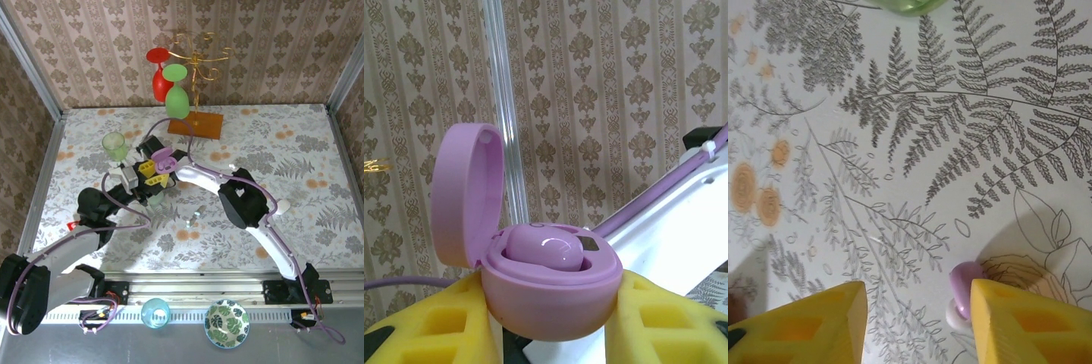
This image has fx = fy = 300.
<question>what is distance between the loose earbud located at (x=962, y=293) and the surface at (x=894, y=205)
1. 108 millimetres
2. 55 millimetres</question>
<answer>2</answer>
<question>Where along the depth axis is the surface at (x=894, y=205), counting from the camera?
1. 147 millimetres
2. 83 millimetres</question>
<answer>1</answer>
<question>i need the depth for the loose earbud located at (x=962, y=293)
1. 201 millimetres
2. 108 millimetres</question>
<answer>2</answer>
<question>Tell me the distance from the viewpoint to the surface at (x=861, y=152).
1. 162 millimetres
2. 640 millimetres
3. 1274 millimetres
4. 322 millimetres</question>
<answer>1</answer>
